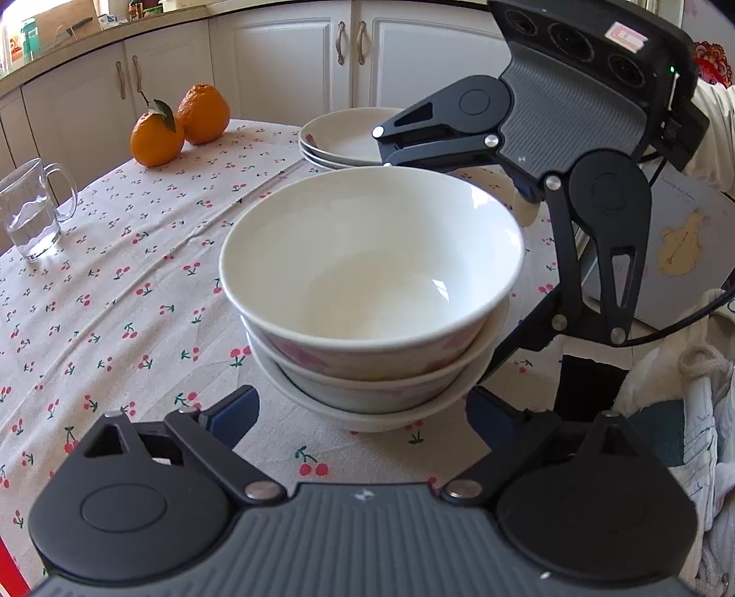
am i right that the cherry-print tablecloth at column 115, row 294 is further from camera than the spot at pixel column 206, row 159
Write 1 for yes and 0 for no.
0
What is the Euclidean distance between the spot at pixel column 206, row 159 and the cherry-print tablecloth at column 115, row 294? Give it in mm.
approx. 251 millimeters
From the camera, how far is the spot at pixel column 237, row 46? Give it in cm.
approx. 93.2 centimeters
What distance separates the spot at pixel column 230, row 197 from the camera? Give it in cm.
approx. 32.0 centimeters
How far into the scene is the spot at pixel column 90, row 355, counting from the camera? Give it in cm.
approx. 18.2 centimeters
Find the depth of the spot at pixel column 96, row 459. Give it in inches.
approx. 2.1 inches
